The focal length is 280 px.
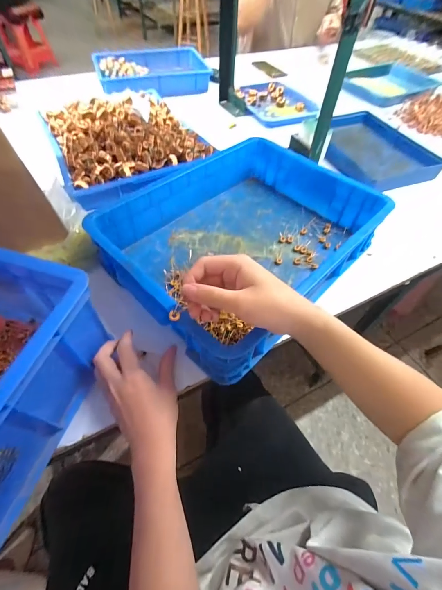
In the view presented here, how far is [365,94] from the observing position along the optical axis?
0.938 meters

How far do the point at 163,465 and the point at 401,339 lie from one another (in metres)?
1.252

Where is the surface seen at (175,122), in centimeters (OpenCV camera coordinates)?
(-11.3, -42.9, 69.7)

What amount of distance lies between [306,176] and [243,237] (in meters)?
0.189

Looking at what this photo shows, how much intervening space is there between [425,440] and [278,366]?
821 millimetres

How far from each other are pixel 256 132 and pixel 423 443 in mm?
799

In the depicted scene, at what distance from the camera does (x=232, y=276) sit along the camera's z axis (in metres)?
0.290

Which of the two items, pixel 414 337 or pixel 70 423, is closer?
pixel 70 423

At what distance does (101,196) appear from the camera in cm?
56.4

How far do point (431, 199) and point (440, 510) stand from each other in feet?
2.549

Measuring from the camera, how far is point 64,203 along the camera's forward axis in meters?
0.460

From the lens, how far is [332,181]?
0.541 meters

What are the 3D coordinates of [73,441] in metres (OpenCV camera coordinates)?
(-0.177, 0.175, 0.334)

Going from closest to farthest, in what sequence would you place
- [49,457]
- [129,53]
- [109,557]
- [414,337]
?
[49,457]
[109,557]
[129,53]
[414,337]

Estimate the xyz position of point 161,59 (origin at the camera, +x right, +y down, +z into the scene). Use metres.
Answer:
(-0.217, -0.863, 1.025)

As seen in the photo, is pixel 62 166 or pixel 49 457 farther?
pixel 62 166

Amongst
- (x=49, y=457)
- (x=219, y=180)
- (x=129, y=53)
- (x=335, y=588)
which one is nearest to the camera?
(x=335, y=588)

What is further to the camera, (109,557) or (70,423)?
(109,557)

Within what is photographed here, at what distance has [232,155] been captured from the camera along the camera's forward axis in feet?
1.886

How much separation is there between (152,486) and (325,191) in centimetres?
56.3

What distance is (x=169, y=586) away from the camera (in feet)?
0.915

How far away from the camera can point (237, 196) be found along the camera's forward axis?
2.015 ft

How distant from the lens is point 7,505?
0.927 ft
